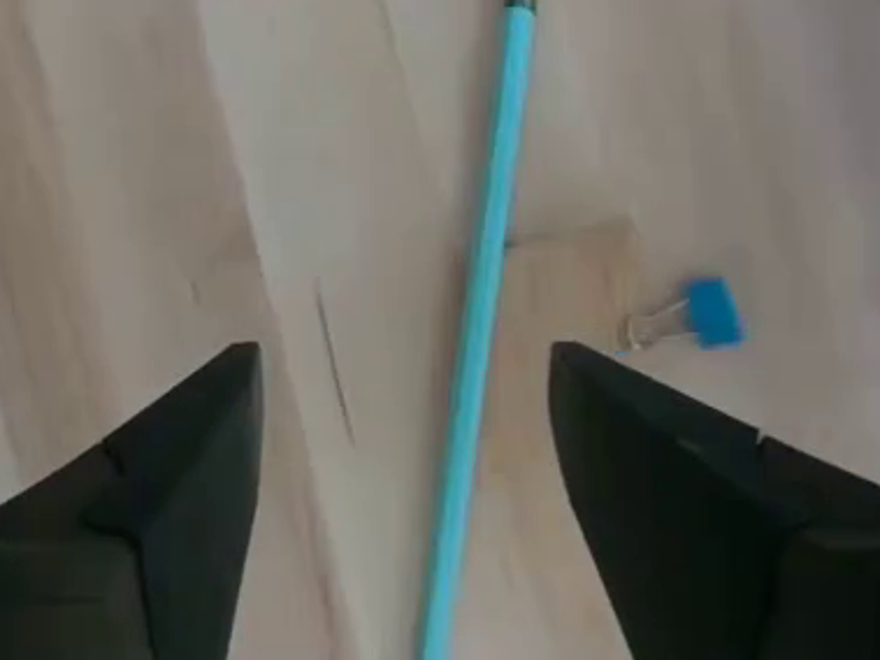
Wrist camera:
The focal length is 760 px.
Input: If I nudge the small blue binder clip at (x=700, y=314) closer to the teal pencil at (x=479, y=273), which way does it travel in the photo, right or left? Return JSON.
Output: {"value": "left"}
Input: Is the teal pencil at (x=479, y=273) the wrong answer to 'which is more to the right in this image, the teal pencil at (x=479, y=273) or the small blue binder clip at (x=700, y=314)?'
Return JSON.
Output: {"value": "yes"}
